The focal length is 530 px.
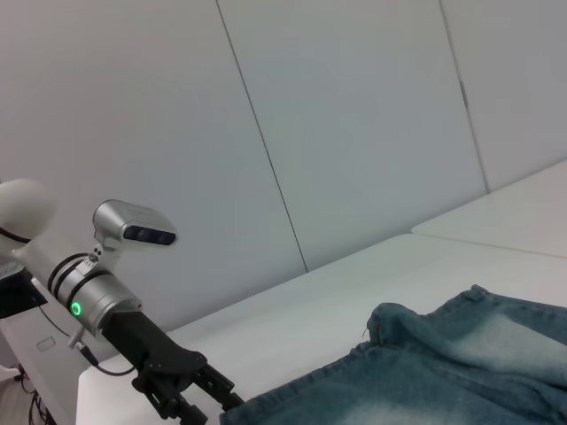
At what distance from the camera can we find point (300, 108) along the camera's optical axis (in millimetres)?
914

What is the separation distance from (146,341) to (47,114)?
1.514 feet

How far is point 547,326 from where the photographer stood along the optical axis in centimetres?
48.6

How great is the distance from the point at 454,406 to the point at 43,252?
16.48 inches

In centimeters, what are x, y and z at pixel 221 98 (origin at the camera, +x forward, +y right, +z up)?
(87.5, -10.9, 18.8)

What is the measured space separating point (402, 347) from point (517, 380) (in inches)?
5.22

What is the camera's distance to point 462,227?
2.880 feet

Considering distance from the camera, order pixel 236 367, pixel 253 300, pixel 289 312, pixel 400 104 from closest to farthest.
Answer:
pixel 236 367 → pixel 289 312 → pixel 253 300 → pixel 400 104

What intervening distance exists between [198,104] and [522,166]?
62.9 centimetres

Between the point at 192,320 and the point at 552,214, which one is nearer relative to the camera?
the point at 552,214

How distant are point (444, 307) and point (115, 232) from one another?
0.35 m

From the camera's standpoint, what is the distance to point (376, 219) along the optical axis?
97.2 cm

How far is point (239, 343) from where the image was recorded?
702 millimetres

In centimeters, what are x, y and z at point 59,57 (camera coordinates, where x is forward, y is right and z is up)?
(79.5, -33.6, 23.0)

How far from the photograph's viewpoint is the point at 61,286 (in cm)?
53.0

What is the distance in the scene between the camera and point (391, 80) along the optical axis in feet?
3.12

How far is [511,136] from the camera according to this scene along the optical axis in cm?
103.3

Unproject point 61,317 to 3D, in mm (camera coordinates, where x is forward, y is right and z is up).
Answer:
(853, -358, -164)

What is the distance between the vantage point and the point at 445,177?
39.41 inches

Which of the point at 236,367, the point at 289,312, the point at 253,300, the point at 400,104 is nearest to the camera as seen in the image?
the point at 236,367

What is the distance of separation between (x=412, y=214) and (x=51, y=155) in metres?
0.61

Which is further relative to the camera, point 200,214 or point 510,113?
point 510,113

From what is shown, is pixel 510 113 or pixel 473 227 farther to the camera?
pixel 510 113
